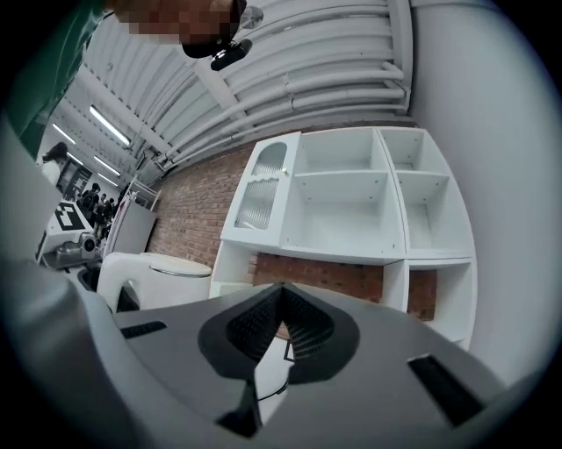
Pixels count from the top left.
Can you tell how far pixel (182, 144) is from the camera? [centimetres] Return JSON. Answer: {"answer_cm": 165.5}
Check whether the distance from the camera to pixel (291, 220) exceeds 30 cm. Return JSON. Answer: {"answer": true}
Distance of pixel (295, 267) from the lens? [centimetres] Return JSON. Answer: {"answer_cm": 72.4}
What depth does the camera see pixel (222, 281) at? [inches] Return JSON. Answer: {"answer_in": 22.1}
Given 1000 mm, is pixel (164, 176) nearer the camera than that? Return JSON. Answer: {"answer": false}
